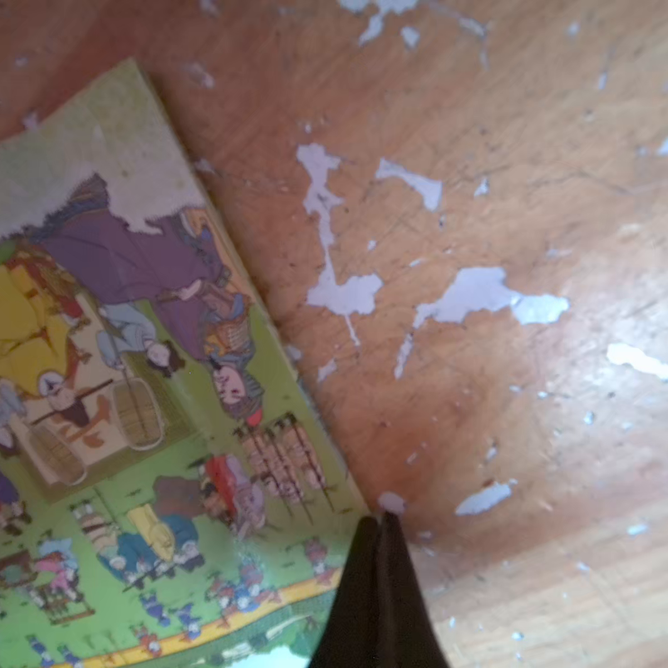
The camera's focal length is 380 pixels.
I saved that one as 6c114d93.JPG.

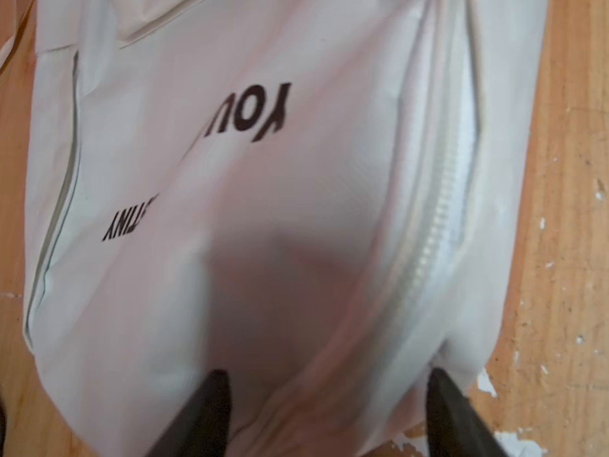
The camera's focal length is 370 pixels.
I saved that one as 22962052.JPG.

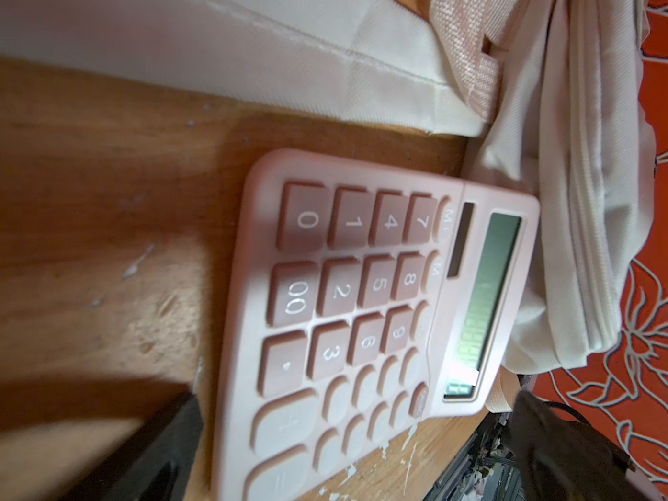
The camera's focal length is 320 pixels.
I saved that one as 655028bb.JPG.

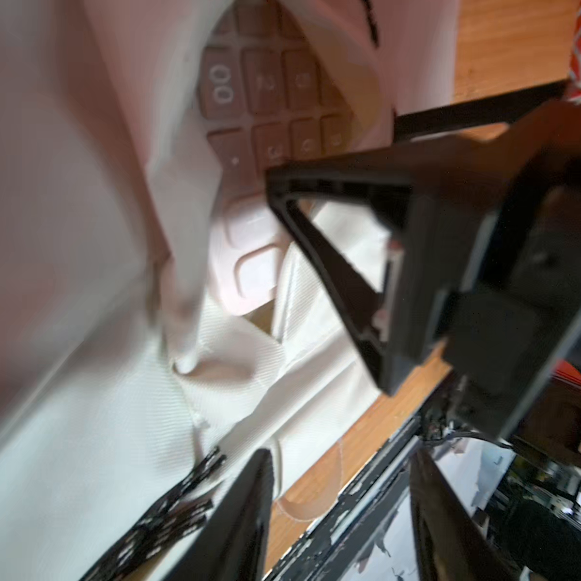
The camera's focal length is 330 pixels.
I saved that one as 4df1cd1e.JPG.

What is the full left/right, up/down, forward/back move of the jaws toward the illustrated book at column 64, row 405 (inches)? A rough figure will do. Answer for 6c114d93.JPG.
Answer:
Left 3 inches, up 1 inch, forward 1 inch
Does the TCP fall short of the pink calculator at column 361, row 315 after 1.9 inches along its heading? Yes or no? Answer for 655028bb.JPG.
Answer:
No
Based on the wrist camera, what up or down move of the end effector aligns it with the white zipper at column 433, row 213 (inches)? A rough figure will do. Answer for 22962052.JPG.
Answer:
Up 2 inches
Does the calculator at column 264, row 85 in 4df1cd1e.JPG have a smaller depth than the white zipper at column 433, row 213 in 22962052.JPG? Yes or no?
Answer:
No
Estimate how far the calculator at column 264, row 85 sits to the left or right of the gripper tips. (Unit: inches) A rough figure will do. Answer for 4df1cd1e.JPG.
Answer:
Left 1 inch
